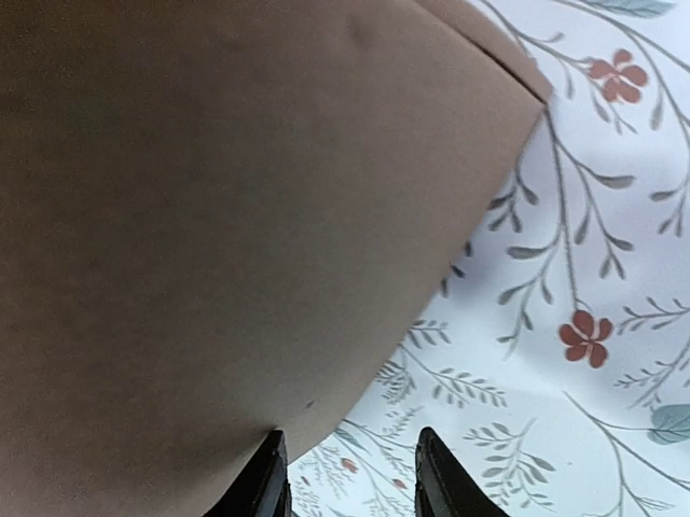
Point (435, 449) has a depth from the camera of 3.0 in.
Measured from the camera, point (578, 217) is 3.5 in away.
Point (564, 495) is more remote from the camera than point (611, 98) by 1.3 in.
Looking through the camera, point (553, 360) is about 4.0 in away.
